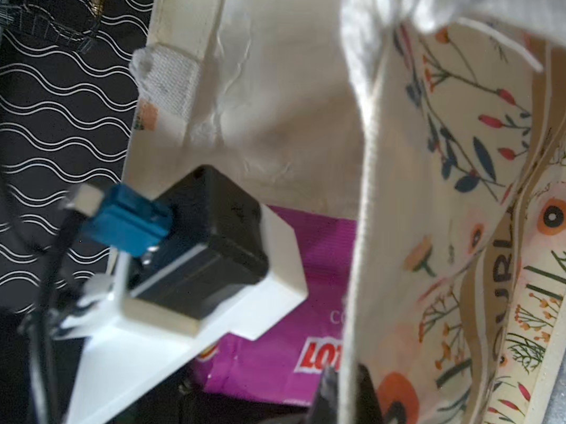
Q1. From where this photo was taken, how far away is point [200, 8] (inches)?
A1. 7.5 in, roughly.

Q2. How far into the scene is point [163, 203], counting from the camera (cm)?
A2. The camera is 12.4 cm from point [163, 203].

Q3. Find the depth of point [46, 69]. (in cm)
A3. Depth: 58.6 cm.

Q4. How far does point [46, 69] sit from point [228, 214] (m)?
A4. About 0.614 m apart.

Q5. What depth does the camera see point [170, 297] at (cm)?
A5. Close to 11.4 cm.

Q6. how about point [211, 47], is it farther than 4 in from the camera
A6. Yes

